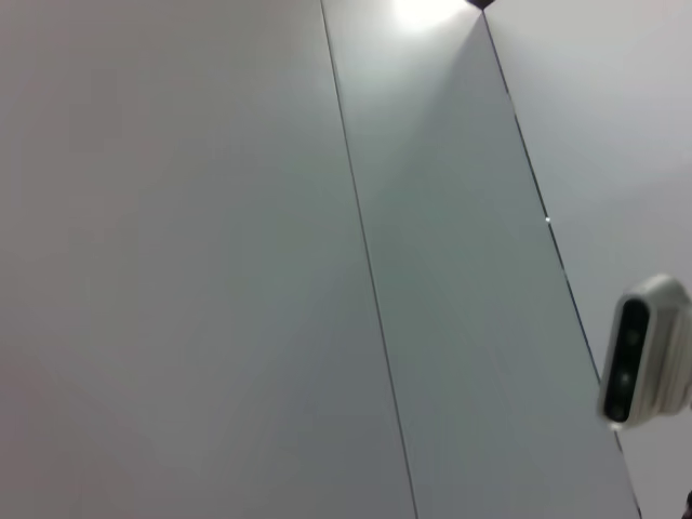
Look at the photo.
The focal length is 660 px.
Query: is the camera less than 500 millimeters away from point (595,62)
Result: No.
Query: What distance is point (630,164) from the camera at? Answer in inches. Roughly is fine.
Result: About 38 inches.
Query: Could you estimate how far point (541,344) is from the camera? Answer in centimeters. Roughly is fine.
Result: About 87 centimeters.
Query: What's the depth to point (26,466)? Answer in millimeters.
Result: About 410 millimeters.
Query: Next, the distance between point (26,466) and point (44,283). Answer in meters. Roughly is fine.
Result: About 0.12 meters.
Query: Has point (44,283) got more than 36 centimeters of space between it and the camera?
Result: Yes.
